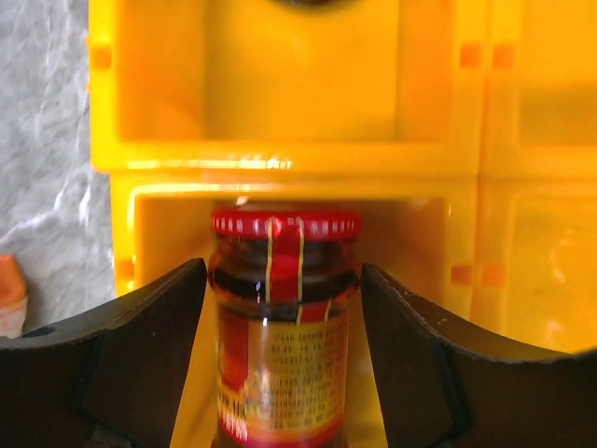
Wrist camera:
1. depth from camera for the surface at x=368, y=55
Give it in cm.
It's 17.9 centimetres away.
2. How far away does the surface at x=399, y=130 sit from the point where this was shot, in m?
It's roughly 0.180 metres from the lens.
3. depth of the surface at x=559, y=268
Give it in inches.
Estimated at 7.3 inches.
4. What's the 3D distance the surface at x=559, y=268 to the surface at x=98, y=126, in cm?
The distance is about 21.6 centimetres.
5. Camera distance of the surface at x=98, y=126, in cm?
Looks like 11.3 centimetres.
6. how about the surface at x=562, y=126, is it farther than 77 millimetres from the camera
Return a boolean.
true
